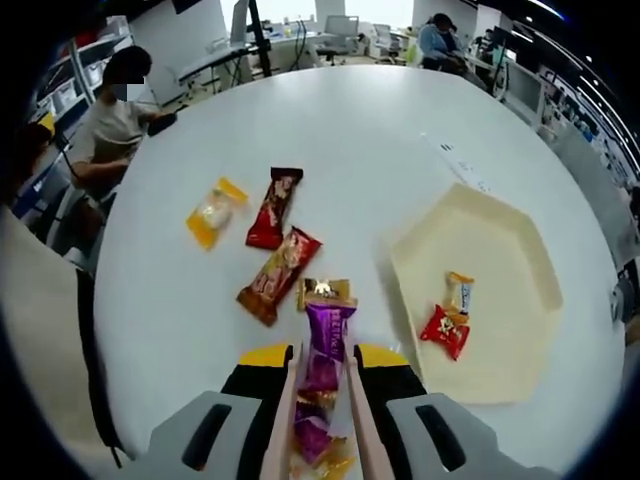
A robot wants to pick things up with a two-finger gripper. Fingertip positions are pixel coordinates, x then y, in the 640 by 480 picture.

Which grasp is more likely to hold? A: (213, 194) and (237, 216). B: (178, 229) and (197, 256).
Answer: A

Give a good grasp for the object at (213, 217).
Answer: [[186, 216], [255, 204]]

